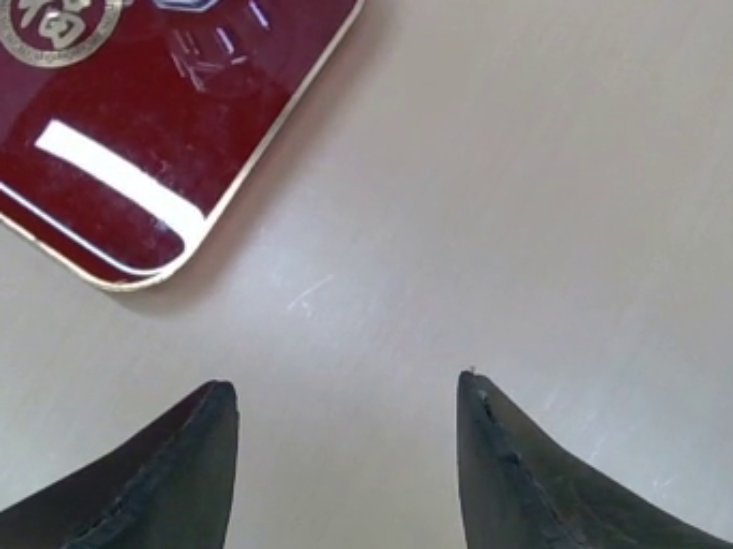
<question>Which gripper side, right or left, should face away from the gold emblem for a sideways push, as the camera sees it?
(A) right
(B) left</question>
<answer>A</answer>
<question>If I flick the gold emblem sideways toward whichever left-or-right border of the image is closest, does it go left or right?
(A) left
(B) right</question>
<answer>A</answer>
